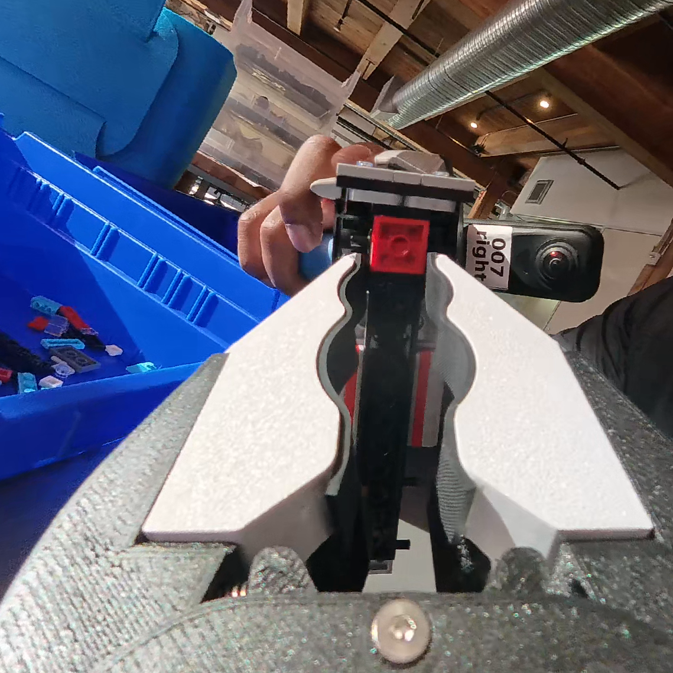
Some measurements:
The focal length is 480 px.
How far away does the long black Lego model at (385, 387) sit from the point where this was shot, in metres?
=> About 0.144 metres.
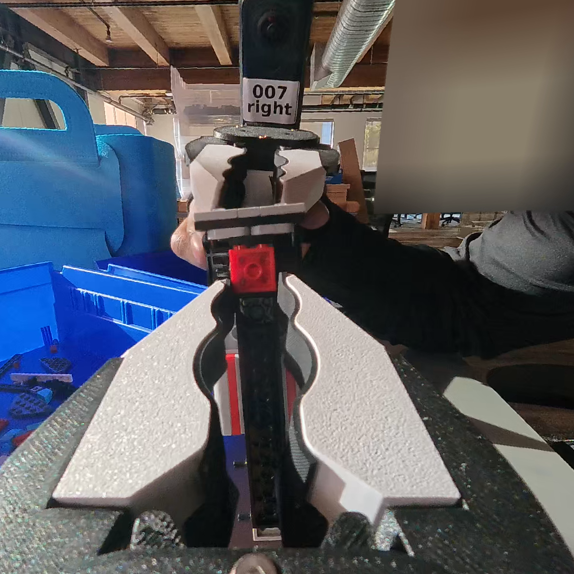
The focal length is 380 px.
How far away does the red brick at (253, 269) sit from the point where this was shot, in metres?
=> About 0.137 metres.
